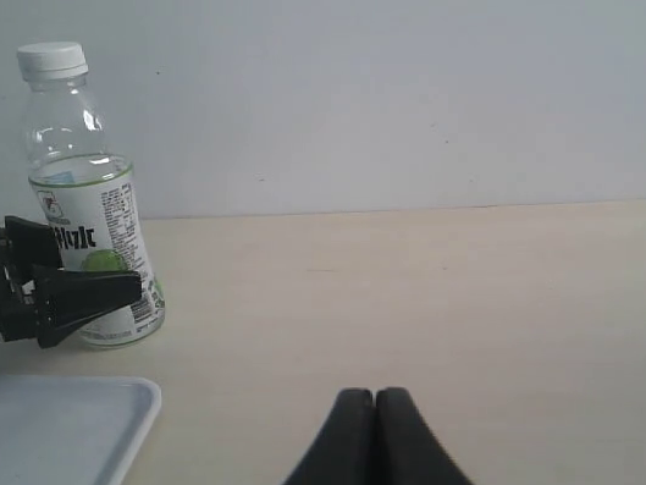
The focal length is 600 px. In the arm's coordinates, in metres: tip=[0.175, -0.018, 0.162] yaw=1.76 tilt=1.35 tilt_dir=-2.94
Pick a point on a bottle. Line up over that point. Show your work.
Bottle: pixel (95, 227)
Spot straight below the gripper: below the image
Gap right in the image ≈ -0.190 m
Gap up in the image ≈ 0.282 m
Image right, in the arm's axes = (cos(yaw), sin(yaw)) = (cos(1.76), sin(1.76)) = (-0.188, 0.982)
Image up, in the arm's axes = (-sin(yaw), cos(yaw)) = (-0.982, -0.188)
Move = gap right × image right + gap up × image up = -0.190 × (-0.188, 0.982) + 0.282 × (-0.982, -0.188) = (-0.241, -0.240) m
Target = tip + move = (0.175, -0.018) + (-0.241, -0.240) = (-0.066, -0.258) m
Length of the move = √((-0.241)² + (-0.240)²) = 0.340 m
Lined up to begin with (within 0.02 m)? 0.340 ≥ 0.02, so no
